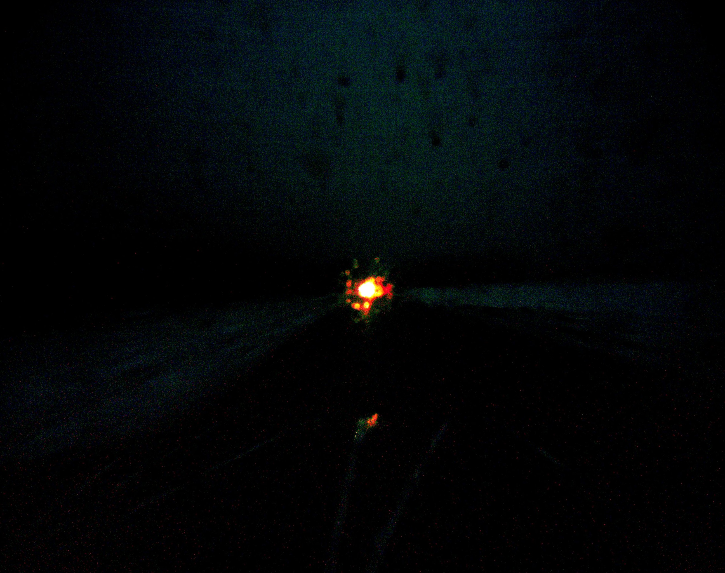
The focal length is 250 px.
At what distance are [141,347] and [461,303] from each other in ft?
72.9

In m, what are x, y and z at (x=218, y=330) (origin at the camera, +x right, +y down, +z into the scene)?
(-9.29, 2.63, 16.23)

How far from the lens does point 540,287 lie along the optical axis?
132 ft

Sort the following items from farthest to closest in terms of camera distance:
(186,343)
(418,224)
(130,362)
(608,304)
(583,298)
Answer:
(583,298) > (608,304) > (186,343) > (130,362) > (418,224)

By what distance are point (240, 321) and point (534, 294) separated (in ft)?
95.4

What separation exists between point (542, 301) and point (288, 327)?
57.3 feet

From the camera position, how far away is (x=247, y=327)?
16.7m

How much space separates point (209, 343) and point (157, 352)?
1.90m

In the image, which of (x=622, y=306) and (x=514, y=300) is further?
(x=514, y=300)

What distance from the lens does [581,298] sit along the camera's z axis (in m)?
19.4

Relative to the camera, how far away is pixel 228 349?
8953 mm

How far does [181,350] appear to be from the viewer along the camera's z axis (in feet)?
35.0

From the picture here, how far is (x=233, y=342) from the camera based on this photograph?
420 inches

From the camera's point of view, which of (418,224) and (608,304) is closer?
(418,224)

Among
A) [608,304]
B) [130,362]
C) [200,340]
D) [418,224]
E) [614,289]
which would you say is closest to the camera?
[418,224]

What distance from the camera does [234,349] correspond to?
863 centimetres

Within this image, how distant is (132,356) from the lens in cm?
1000

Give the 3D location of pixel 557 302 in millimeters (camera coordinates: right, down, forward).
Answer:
(13234, 890, 17411)

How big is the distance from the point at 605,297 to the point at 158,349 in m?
27.8

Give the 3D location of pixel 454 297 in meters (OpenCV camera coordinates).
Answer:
(10.78, 1.01, 30.21)

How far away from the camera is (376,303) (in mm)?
24926

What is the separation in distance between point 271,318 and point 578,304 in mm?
20428

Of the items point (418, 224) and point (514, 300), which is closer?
point (418, 224)
